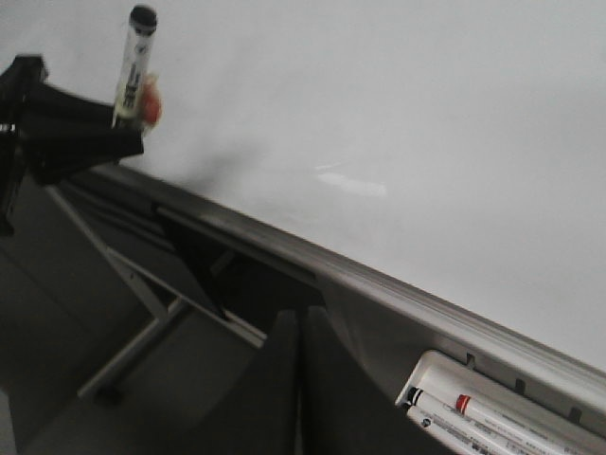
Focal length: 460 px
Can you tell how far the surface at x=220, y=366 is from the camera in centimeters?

Roughly 132.9cm.

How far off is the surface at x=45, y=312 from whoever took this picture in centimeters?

Roughly 114.3cm.

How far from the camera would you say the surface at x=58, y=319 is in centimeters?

Roughly 117.5cm.

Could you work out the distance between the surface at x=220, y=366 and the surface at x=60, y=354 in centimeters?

Roughly 41.5cm.

